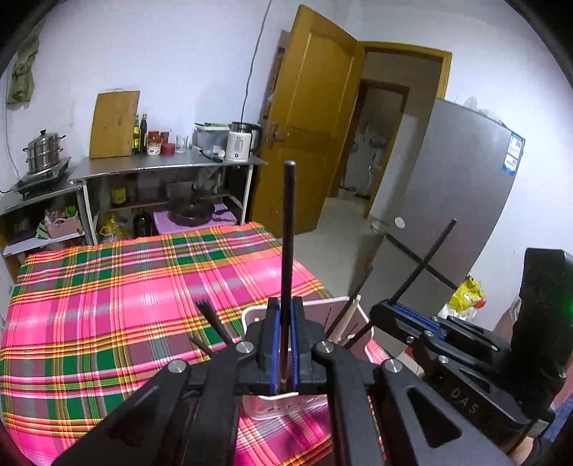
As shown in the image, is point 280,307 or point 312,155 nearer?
point 280,307

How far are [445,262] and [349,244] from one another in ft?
4.61

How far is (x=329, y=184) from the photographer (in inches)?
80.03

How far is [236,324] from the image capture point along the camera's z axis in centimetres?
36.2

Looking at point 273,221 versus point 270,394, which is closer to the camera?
point 270,394

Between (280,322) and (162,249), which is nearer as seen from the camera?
(280,322)

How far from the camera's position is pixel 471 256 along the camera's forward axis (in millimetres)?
715

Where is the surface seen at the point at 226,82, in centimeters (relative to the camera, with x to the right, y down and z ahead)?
(-40.5, -118.3, 123.2)

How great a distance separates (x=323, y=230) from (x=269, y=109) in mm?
1398

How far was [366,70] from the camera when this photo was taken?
226.4 cm

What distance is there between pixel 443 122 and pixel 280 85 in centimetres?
100.9

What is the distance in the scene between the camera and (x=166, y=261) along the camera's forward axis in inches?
17.60

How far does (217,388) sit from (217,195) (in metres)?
1.61

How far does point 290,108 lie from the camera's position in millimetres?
1303

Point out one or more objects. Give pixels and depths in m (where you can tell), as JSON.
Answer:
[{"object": "black chopstick", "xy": [288, 247]}, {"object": "pink utensil holder", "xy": [358, 315]}, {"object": "plaid tablecloth", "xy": [107, 305], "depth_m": 0.299}]

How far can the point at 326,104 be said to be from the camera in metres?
1.44

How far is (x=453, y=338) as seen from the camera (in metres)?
0.12

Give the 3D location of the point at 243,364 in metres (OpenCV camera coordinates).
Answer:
(-0.015, 0.044, 0.073)
